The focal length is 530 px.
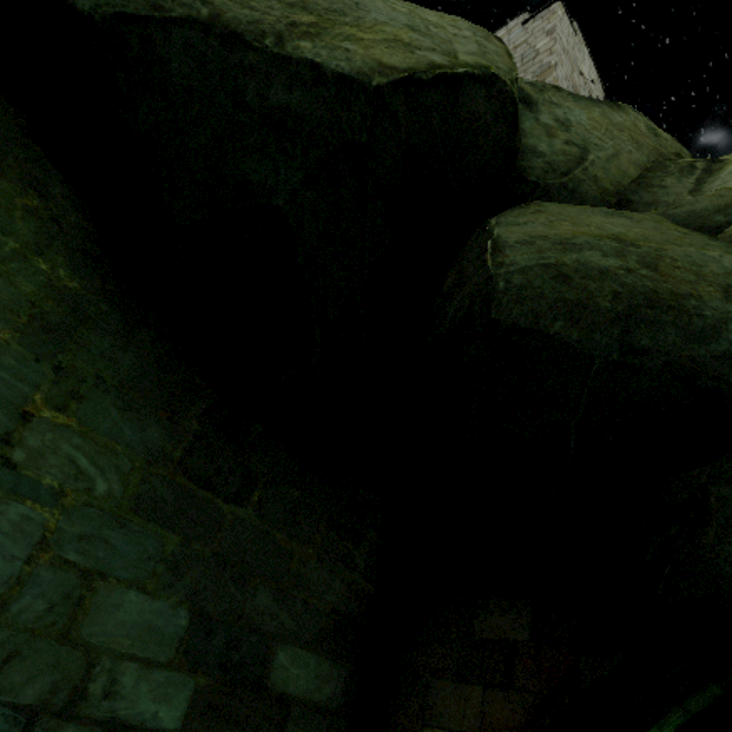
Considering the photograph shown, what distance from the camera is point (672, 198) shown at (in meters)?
4.97

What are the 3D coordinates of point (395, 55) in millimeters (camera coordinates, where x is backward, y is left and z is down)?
(-4043, -220, -2129)

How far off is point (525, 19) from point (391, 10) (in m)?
14.2

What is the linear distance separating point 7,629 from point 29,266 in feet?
8.12

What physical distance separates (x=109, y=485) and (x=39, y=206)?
2139 mm

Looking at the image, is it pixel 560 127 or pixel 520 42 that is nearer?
pixel 560 127

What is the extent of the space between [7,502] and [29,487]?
16cm

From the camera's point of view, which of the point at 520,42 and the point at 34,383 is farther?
the point at 520,42

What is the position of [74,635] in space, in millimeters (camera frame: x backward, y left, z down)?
(-3495, 1963, 1841)

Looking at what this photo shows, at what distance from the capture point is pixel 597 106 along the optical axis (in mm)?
5587

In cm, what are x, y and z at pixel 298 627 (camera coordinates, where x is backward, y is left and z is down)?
(-481, 63, 249)

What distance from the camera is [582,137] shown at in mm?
5232

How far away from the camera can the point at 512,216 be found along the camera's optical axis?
13.7ft

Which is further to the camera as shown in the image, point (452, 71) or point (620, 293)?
point (452, 71)

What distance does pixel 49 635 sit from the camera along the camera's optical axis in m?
3.39

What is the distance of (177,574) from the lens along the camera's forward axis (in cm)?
414

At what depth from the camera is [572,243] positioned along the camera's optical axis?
3682 millimetres

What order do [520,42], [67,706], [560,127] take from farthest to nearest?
[520,42]
[560,127]
[67,706]

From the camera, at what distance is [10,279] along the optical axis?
3.94 meters

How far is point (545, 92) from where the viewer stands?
5366mm

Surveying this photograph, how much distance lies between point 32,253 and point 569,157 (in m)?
4.49

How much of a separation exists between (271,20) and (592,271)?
2.70 metres

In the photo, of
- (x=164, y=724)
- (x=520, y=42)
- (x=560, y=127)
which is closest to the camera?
(x=164, y=724)
